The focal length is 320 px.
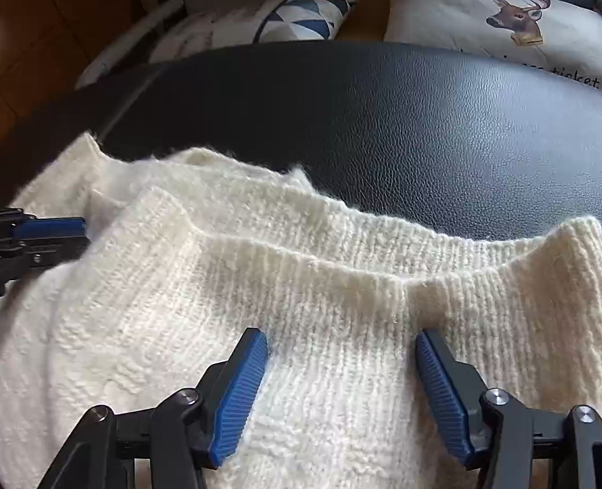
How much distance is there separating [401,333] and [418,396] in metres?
0.03

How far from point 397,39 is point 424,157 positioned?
16.97 inches

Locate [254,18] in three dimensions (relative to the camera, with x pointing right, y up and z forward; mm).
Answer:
(-116, 480, 557)

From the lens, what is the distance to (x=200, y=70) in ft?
1.06

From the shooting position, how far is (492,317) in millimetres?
103

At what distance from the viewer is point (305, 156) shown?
0.679 ft

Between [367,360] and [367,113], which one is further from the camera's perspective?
[367,113]

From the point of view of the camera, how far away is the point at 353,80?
241 millimetres

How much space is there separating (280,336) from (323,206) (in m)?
0.07

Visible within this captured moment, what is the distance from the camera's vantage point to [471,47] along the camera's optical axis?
402 mm

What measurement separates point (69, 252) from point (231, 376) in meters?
0.18

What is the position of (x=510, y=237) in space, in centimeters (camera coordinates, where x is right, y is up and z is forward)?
(11.1, 0.4, 14.5)

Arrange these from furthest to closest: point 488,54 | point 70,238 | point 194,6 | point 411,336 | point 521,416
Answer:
point 194,6 > point 488,54 > point 70,238 > point 411,336 > point 521,416

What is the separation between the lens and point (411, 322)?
0.369ft

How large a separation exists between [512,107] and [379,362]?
21.5cm

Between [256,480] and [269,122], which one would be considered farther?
[269,122]

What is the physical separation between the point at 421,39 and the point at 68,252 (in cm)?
56.9

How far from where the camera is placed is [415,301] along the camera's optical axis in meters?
0.11

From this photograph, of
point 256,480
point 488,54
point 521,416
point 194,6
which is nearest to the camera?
point 521,416

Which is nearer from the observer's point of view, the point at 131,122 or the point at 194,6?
the point at 131,122

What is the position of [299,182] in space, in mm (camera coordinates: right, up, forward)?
(-1, 37, 190)

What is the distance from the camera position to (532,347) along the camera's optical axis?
0.299 feet

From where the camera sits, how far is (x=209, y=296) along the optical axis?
13.8 cm
